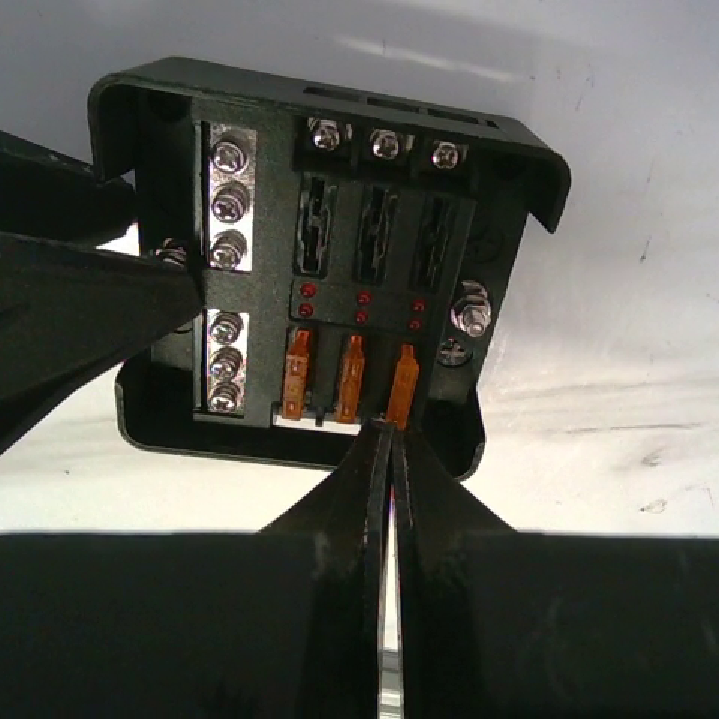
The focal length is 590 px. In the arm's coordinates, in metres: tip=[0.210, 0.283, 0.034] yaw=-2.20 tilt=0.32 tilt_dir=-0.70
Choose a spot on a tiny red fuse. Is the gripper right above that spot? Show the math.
Tiny red fuse: pixel (297, 358)
Going straight down, the gripper lands at: (381, 377)
Gap right in the picture ~ -0.017 m
Gap up in the picture ~ 0.027 m
Picture right, in the arm's axes = (cos(yaw), sin(yaw)) = (cos(-2.20), sin(-2.20)) = (-0.589, -0.808)
Picture up, in the arm's axes = (-sin(yaw), cos(yaw)) = (0.808, -0.589)
Move = gap right * picture right + gap up * picture up = -0.017 * (-0.589, -0.808) + 0.027 * (0.808, -0.589) = (0.032, -0.002) m
Goal = tip + move = (0.210, 0.283) + (0.032, -0.002) = (0.242, 0.281) m
Distance to move = sqrt(0.032**2 + (-0.002)**2) = 0.032 m
Lined up (within 0.02 m)? 0.032 >= 0.02, so no
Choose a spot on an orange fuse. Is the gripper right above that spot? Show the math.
Orange fuse: pixel (354, 363)
Going straight down, the gripper lands at: (381, 377)
Gap right in the picture ~ -0.005 m
Gap up in the picture ~ 0.025 m
Picture right, in the arm's axes = (cos(yaw), sin(yaw)) = (cos(-2.20), sin(-2.20)) = (-0.589, -0.808)
Picture up, in the arm's axes = (-sin(yaw), cos(yaw)) = (0.808, -0.589)
Move = gap right * picture right + gap up * picture up = -0.005 * (-0.589, -0.808) + 0.025 * (0.808, -0.589) = (0.023, -0.011) m
Goal = tip + move = (0.210, 0.283) + (0.023, -0.011) = (0.233, 0.272) m
Distance to move = sqrt(0.023**2 + (-0.011)**2) = 0.025 m
Lined up (within 0.02 m)? 0.025 >= 0.02, so no
